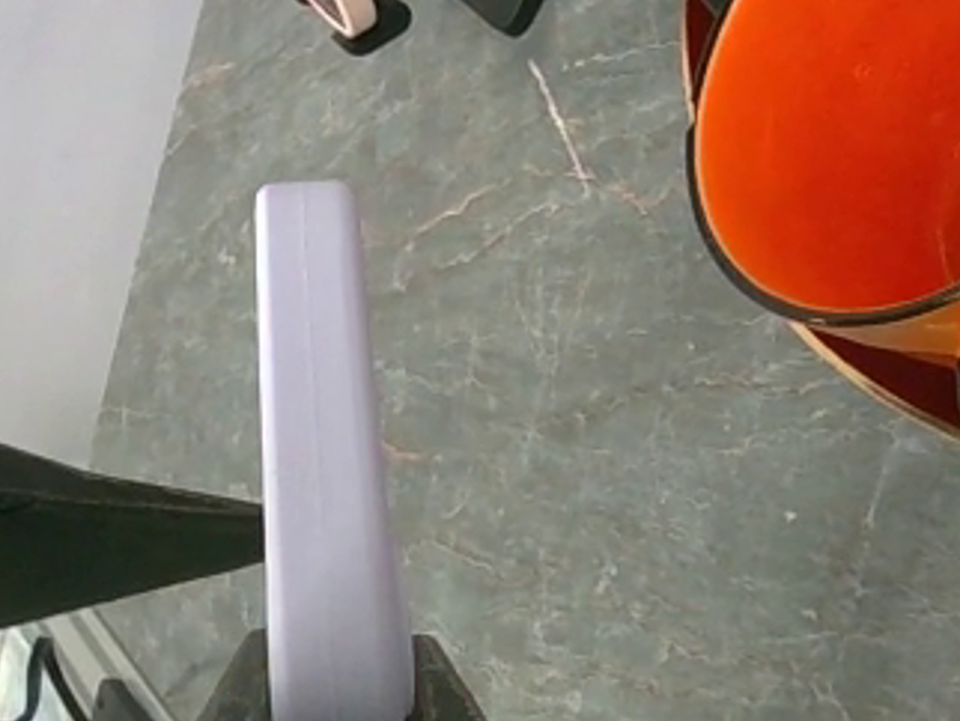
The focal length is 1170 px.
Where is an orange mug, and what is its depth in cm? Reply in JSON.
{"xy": [940, 46], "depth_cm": 23.8}
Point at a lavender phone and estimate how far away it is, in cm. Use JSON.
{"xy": [320, 373], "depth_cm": 12.0}
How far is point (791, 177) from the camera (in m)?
0.233
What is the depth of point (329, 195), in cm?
13.2
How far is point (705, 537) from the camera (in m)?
0.325
